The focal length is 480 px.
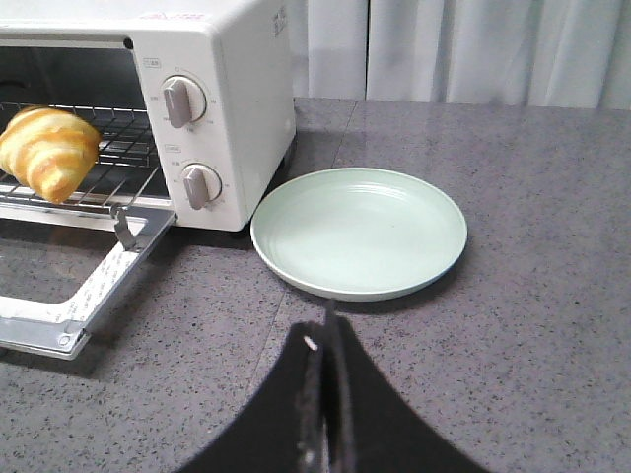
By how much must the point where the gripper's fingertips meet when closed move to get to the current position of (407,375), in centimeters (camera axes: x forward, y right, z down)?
(22.4, 6.3, 7.4)

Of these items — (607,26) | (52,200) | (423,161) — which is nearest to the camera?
(52,200)

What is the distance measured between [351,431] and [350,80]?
722 millimetres

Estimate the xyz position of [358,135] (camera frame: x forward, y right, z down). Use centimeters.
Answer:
(65.6, 6.2, -12.1)

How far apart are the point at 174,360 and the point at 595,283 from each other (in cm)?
34.6

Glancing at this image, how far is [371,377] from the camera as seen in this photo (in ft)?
0.280

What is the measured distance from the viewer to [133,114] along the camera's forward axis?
61.2 centimetres

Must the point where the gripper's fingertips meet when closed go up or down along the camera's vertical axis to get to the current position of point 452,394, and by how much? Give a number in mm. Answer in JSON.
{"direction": "down", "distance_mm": 82}

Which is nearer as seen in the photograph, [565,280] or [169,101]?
[169,101]

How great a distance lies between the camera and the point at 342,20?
697 mm

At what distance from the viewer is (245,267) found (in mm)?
442

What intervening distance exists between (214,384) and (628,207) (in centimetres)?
43.7

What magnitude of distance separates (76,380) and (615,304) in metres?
0.413

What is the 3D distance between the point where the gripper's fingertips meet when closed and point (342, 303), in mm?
286

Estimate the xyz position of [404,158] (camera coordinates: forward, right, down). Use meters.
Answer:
(0.600, 0.114, -0.083)

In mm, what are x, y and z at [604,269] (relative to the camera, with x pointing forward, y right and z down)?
(421, 251, 38)

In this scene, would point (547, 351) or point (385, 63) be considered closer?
point (547, 351)

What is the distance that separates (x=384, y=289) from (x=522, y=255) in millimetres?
137

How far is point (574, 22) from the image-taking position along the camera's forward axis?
638mm

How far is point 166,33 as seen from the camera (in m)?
0.345

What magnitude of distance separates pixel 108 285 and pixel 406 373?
230 millimetres

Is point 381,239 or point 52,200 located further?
point 381,239

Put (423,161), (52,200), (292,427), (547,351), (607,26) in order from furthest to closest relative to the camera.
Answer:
(607,26) → (423,161) → (52,200) → (547,351) → (292,427)

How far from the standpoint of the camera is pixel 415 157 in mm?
601

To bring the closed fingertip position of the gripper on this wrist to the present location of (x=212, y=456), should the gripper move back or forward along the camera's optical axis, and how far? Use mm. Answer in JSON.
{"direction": "back", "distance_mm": 52}

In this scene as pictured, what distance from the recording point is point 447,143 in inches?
24.69

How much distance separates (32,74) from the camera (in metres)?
0.598
